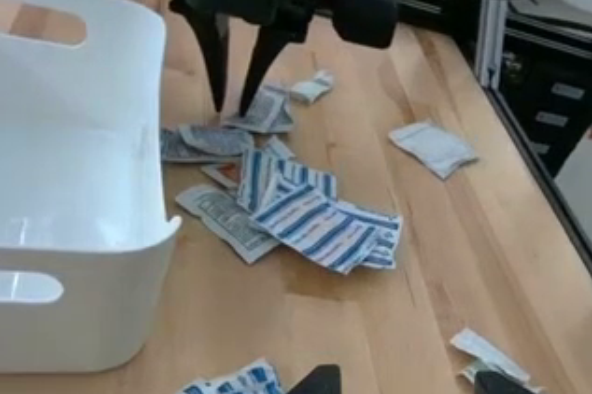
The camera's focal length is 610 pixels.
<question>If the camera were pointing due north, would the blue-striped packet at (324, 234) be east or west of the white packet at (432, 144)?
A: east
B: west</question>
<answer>B</answer>
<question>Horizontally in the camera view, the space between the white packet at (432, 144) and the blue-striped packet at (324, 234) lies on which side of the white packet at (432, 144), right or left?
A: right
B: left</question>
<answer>B</answer>
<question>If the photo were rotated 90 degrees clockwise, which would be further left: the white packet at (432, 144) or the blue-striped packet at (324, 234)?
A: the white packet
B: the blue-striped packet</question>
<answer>B</answer>
